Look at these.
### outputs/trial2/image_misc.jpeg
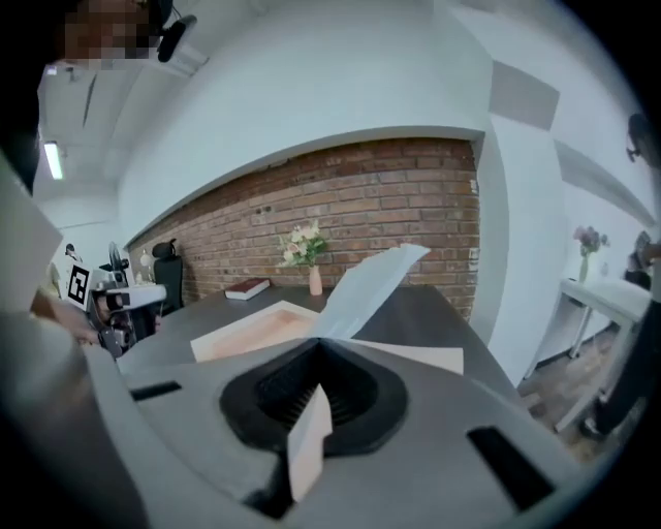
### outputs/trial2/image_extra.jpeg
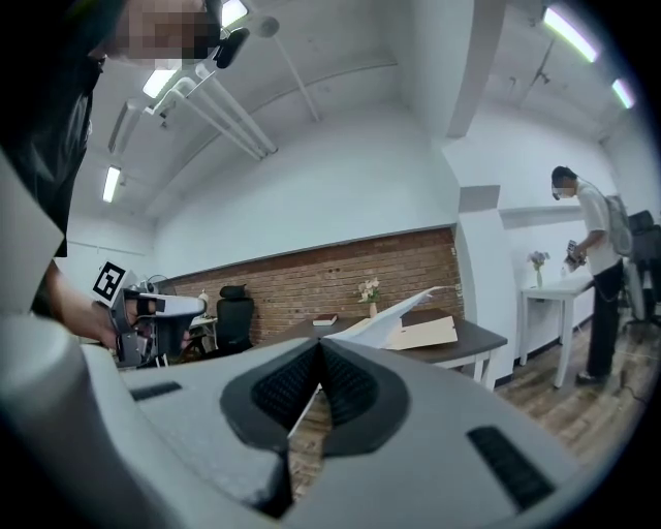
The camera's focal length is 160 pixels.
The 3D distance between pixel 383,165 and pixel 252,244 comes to 1529 millimeters.
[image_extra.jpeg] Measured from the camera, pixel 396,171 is 1218 millimeters away.
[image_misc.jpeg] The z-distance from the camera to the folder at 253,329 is 394 millimeters.
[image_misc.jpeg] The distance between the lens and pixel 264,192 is 800 millimeters.
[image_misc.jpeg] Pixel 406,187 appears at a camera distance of 607 millimeters.
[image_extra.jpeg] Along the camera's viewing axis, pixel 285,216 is 1486 millimeters out.
